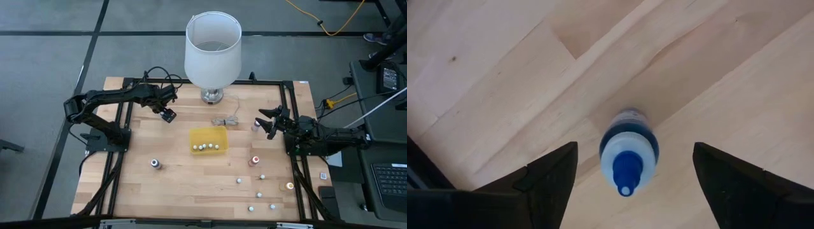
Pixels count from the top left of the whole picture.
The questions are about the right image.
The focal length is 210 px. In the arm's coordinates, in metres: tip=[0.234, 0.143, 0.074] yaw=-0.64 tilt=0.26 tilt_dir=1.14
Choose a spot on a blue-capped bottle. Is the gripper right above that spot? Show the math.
Blue-capped bottle: at (628, 151)
Where the gripper would land: (631, 152)
Gap right in the picture ~ -0.002 m
Gap up in the picture ~ 0.005 m
Picture right, in the arm's axes = (cos(yaw), sin(yaw)) = (cos(-0.64), sin(-0.64)) = (0.802, -0.597)
Picture up, in the arm's axes = (-sin(yaw), cos(yaw)) = (0.597, 0.802)
Move = gap right * picture right + gap up * picture up = -0.002 * (0.802, -0.597) + 0.005 * (0.597, 0.802) = (0.001, 0.005) m
Goal = tip + move = (0.234, 0.143) + (0.001, 0.005) = (0.235, 0.148) m
Length of the move = sqrt(0.001**2 + 0.005**2) = 0.005 m
Lined up (within 0.02 m)? 0.005 < 0.02, so yes
